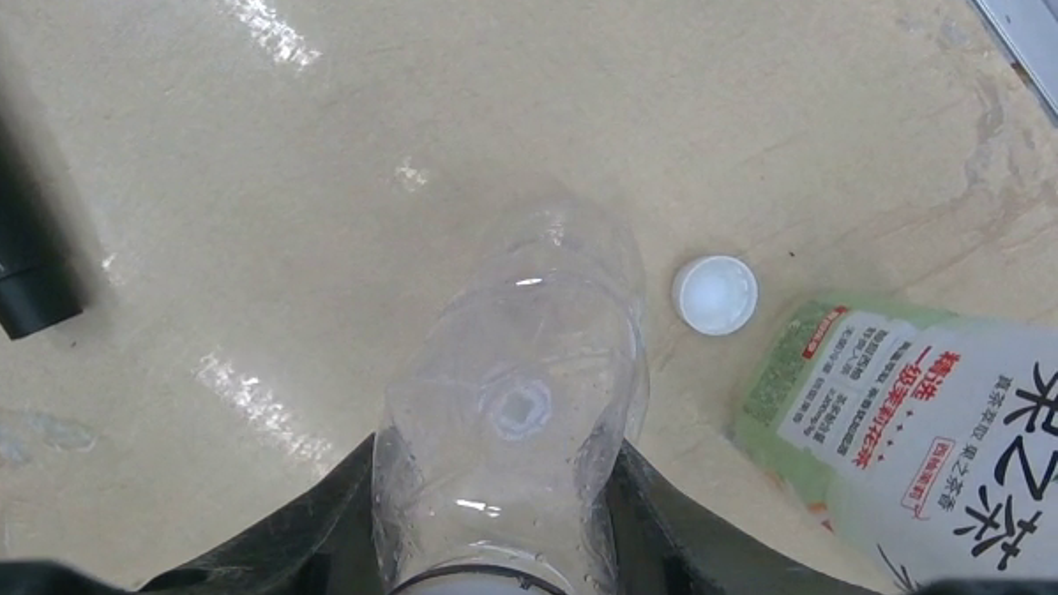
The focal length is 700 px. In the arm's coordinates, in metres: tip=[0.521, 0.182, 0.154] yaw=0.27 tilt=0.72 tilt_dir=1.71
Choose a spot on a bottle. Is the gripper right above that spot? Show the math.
Bottle: pixel (518, 399)
Going straight down, the gripper lands at: (500, 445)
Gap right in the picture ≈ 0.001 m
Gap up in the picture ≈ 0.014 m
Picture right, in the arm's axes = (cos(yaw), sin(yaw)) = (cos(0.27), sin(0.27)) = (0.964, 0.267)
Picture up, in the arm's axes = (-sin(yaw), cos(yaw)) = (-0.267, 0.964)
Move = gap right × picture right + gap up × picture up = 0.001 × (0.964, 0.267) + 0.014 × (-0.267, 0.964) = (-0.003, 0.014) m
Target = tip + move = (0.521, 0.182) + (-0.003, 0.014) = (0.518, 0.196) m
Length of the move = √((-0.003)² + 0.014²) = 0.014 m
Lined up (within 0.02 m)? 0.014 < 0.02, so yes
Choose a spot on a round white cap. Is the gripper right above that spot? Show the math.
Round white cap: pixel (714, 288)
Going straight down, the gripper lands at: (500, 445)
Gap right in the picture ≈ 0.094 m
Gap up in the picture ≈ 0.026 m
Picture right, in the arm's axes = (cos(yaw), sin(yaw)) = (cos(0.27), sin(0.27)) = (0.964, 0.267)
Picture up, in the arm's axes = (-sin(yaw), cos(yaw)) = (-0.267, 0.964)
Move = gap right × picture right + gap up × picture up = 0.094 × (0.964, 0.267) + 0.026 × (-0.267, 0.964) = (0.084, 0.050) m
Target = tip + move = (0.521, 0.182) + (0.084, 0.050) = (0.605, 0.232) m
Length of the move = √(0.084² + 0.050²) = 0.098 m
Lined up (within 0.02 m)? 0.098 ≥ 0.02, so no
